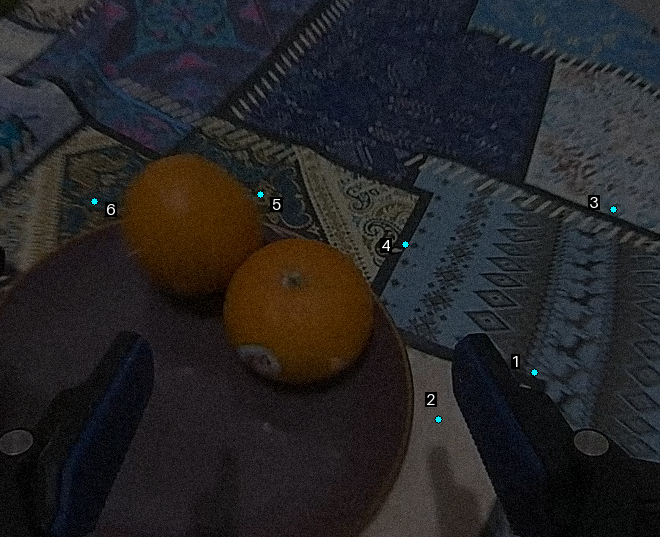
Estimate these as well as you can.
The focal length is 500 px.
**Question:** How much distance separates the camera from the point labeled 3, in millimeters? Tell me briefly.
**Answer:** Roughly 293mm from the viewpoint.

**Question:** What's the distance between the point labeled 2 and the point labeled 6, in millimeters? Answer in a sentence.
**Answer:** I'd say 233mm.

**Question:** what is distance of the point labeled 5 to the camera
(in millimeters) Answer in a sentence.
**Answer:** It's 299mm away.

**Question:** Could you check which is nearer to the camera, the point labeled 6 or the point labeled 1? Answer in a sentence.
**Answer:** The nearer one is the point labeled 1.

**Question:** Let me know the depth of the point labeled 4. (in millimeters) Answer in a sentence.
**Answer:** I'd estimate 282mm.

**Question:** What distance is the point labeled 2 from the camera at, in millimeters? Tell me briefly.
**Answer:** Depth: 209mm.

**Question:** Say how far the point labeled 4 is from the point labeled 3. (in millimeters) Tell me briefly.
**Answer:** Roughly 149mm in a straight line.

